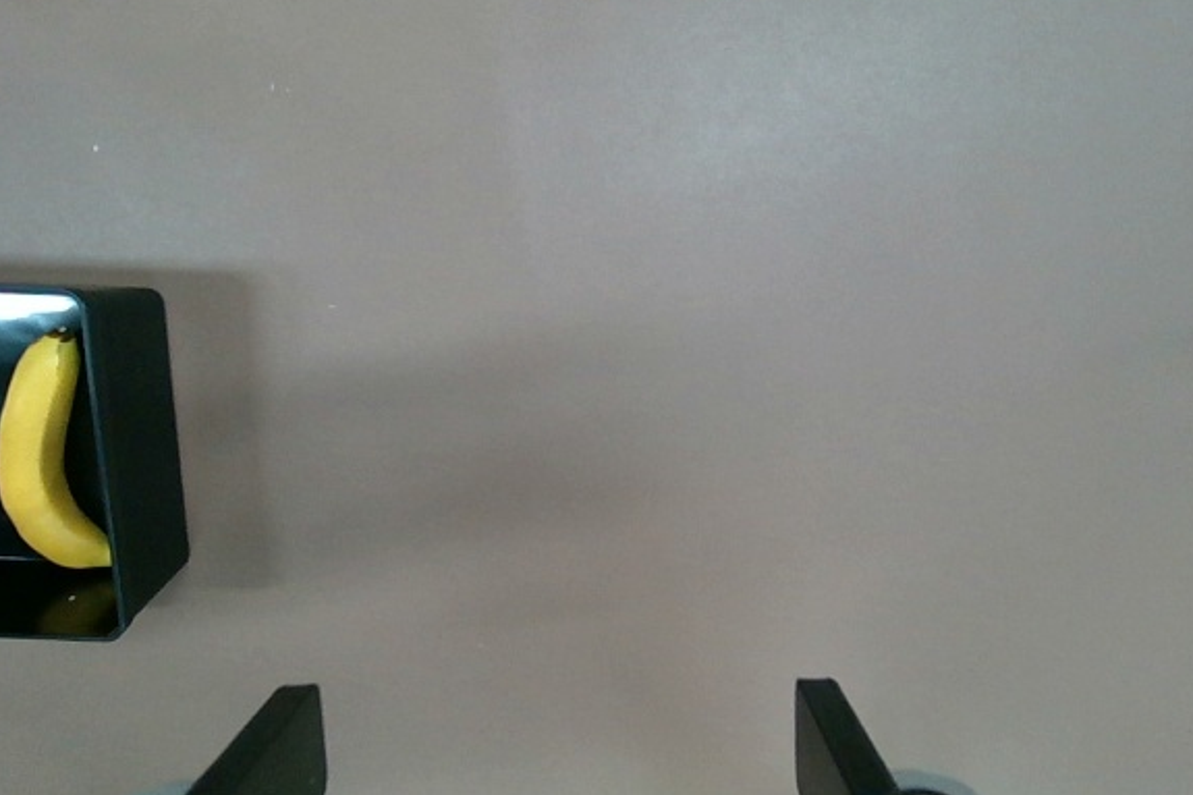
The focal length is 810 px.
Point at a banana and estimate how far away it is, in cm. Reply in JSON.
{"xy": [38, 503], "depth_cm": 56.4}
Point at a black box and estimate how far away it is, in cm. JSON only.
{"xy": [121, 451], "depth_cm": 53.1}
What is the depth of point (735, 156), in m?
0.553
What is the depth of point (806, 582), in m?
0.624
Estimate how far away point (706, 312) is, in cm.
57.9
